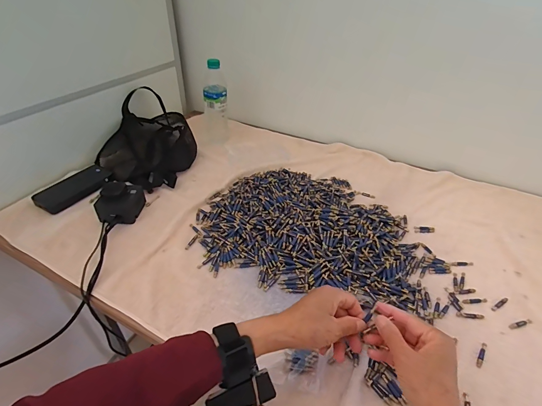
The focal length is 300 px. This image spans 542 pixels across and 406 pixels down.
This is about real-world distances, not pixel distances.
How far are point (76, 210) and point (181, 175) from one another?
232 mm

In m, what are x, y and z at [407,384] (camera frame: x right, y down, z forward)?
(0.139, 0.185, 0.306)

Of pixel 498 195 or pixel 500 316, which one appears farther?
pixel 498 195

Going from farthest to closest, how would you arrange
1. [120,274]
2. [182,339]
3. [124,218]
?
[124,218]
[120,274]
[182,339]

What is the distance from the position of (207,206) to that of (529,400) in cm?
59.3

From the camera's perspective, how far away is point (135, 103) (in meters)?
0.825

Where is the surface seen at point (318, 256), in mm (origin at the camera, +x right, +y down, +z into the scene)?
(85, 96, 541)

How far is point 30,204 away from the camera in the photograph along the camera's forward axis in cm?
62.7

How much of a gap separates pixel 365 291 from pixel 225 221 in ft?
0.962

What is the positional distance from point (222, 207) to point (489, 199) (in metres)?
0.607

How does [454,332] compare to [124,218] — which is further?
[124,218]

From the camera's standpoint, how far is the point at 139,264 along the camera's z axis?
523 mm

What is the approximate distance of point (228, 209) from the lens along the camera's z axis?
62.8cm

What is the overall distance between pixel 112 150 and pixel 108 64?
210 mm

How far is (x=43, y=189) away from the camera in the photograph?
665mm

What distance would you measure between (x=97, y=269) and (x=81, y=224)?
0.132 metres

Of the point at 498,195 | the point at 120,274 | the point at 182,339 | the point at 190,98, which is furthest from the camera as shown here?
the point at 190,98

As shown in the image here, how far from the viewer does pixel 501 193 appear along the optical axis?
72.0 centimetres

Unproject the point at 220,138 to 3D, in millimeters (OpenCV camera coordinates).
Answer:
(-152, -193, 897)

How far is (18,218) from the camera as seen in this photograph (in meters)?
0.602

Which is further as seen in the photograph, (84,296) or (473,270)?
(473,270)

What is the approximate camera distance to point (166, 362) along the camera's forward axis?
28.9 cm

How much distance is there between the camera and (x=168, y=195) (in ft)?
2.258
